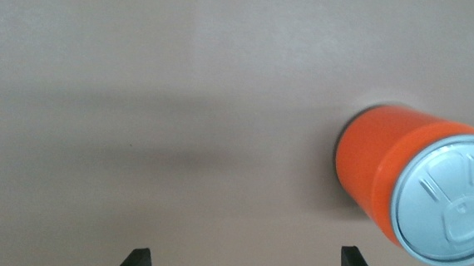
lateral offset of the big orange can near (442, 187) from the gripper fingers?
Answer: Right 0.212 metres.
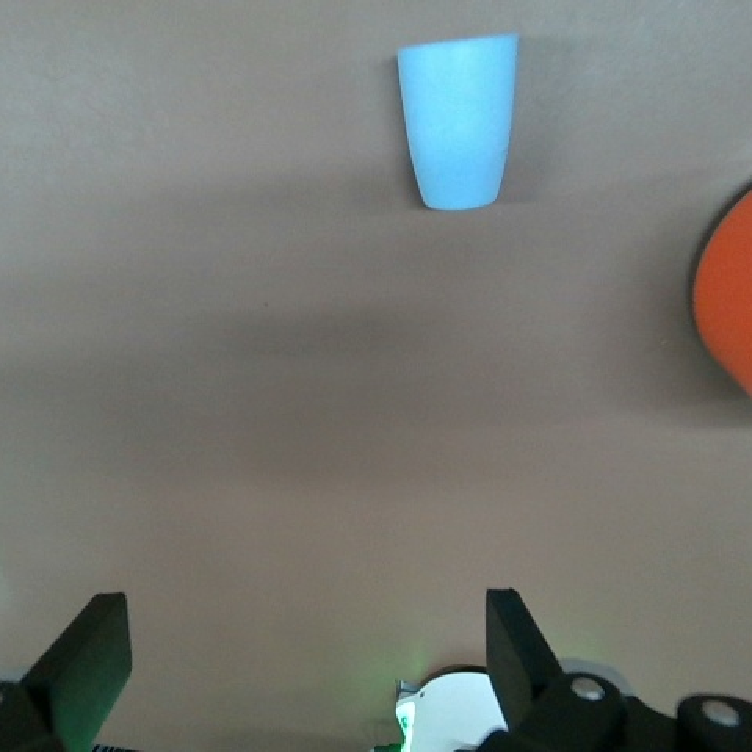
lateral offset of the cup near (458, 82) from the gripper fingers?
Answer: Right 0.081 metres.
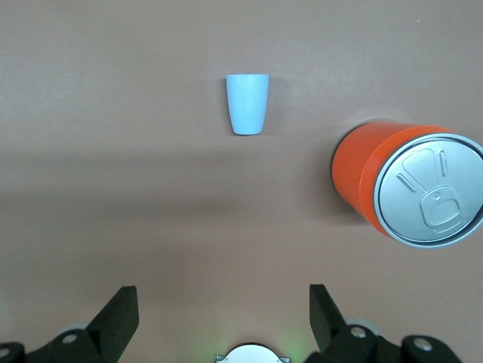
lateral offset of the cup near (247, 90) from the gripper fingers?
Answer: Right 0.021 metres.
